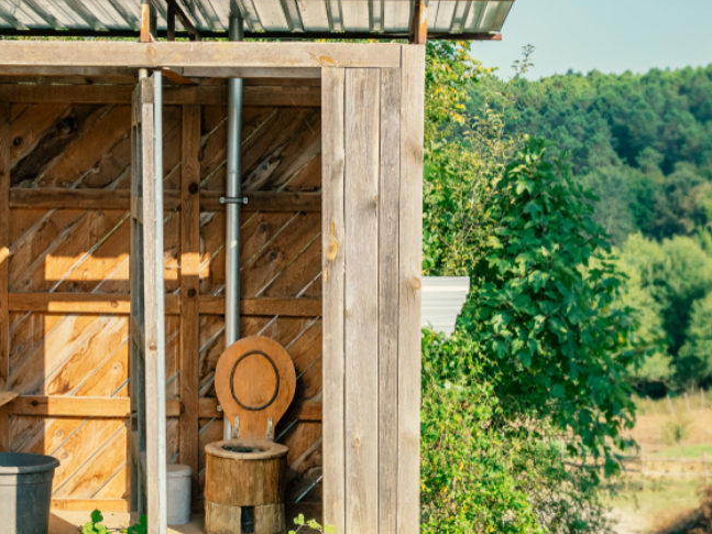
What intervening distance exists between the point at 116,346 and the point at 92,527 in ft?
5.35

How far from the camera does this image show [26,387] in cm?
628

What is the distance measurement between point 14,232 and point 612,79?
28.9 meters

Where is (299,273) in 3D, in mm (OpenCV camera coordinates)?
(-348, 41, 6268)

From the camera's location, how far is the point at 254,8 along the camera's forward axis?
6.07 meters

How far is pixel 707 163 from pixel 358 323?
35.1 metres

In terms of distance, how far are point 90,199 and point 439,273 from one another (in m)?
3.68

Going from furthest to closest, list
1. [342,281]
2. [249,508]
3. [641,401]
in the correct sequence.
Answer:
1. [641,401]
2. [249,508]
3. [342,281]

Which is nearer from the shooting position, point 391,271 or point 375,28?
point 391,271

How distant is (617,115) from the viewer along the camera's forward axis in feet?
104

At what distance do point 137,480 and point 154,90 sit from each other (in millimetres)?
1875

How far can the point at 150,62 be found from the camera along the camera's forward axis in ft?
14.8

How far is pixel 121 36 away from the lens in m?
7.47

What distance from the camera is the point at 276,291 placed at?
6.26 meters

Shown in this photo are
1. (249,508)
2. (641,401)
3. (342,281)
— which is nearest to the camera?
(342,281)

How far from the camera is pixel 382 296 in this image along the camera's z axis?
4.61m

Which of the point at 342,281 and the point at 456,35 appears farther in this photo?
the point at 456,35

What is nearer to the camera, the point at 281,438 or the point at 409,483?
the point at 409,483

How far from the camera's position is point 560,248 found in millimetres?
8782

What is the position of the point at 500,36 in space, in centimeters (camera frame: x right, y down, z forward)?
(86, -137, 614)

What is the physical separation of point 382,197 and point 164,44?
1.18 m

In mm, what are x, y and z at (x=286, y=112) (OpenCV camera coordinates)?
(-428, -947, 6253)

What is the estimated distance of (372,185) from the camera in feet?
15.1
